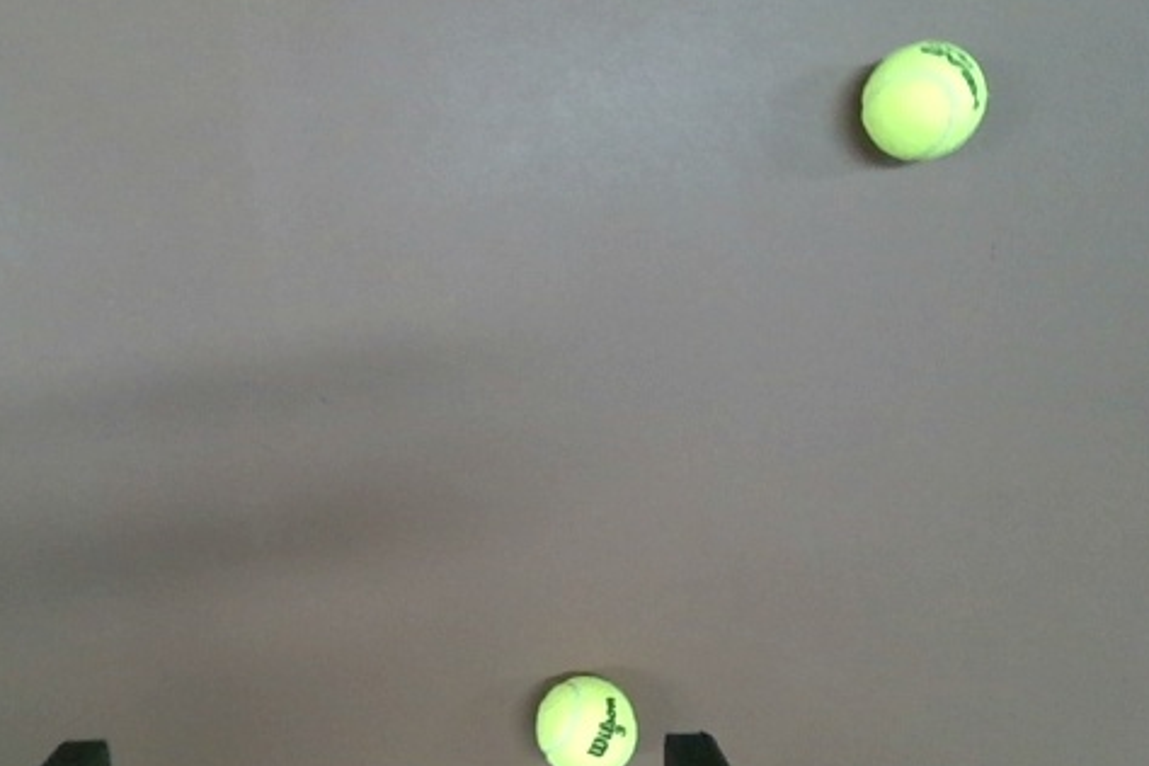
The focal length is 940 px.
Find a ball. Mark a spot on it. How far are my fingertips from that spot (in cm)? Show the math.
Where the fingertips would meet: at (390, 750), depth ≈ 16.4 cm
Ball: at (922, 100), depth ≈ 52.7 cm
Ahead = object depth - fingertip depth = 52.7 - 16.4 = 36.3 cm
Right of the fingertips ≈ 27.7 cm
Down from the fingertips ≈ -23.4 cm
Straight-line distance = sqrt(ahead^2 + right^2 + down^2) = sqrt(36.3^2 + 27.7^2 + (-23.4)^2) = 51.3 cm
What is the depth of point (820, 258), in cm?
60.0
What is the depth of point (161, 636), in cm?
66.6
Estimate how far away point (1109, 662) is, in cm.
65.4
